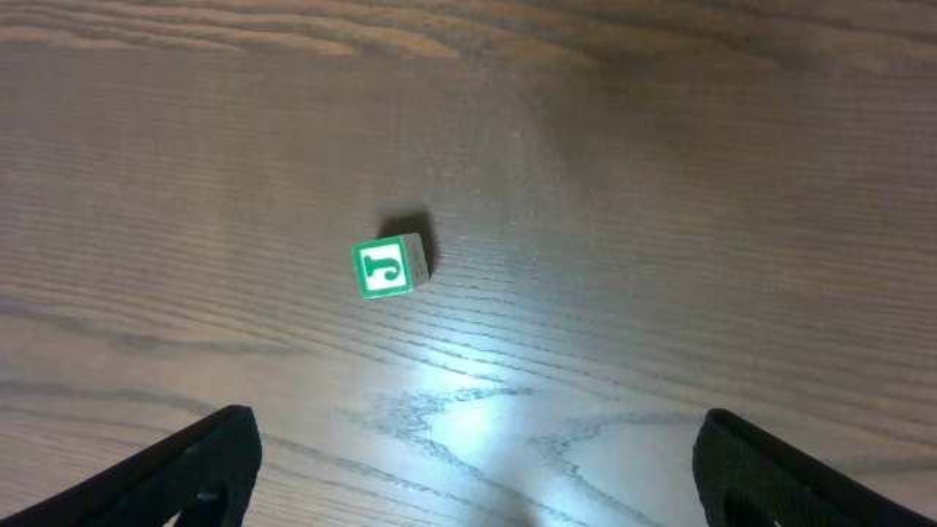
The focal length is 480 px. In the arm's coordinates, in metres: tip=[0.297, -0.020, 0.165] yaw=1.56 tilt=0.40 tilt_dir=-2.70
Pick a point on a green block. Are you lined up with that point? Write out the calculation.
Green block: pixel (388, 256)
Spot straight below the gripper: (526, 296)
Offset right in the picture ≈ -0.069 m
Offset up in the picture ≈ 0.023 m
Picture right, in the arm's axes = (cos(yaw), sin(yaw)) = (cos(1.56), sin(1.56)) = (0.011, 1.000)
Picture up, in the arm's axes = (-sin(yaw), cos(yaw)) = (-1.000, 0.011)
Move = offset right × picture right + offset up × picture up = -0.069 × (0.011, 1.000) + 0.023 × (-1.000, 0.011) = (-0.024, -0.069) m
New position = tip + move = (0.297, -0.020) + (-0.024, -0.069) = (0.273, -0.089) m
Distance to move = √((-0.024)² + (-0.069)²) = 0.073 m
Lined up (within 0.02 m)? 0.073 ≥ 0.02, so no
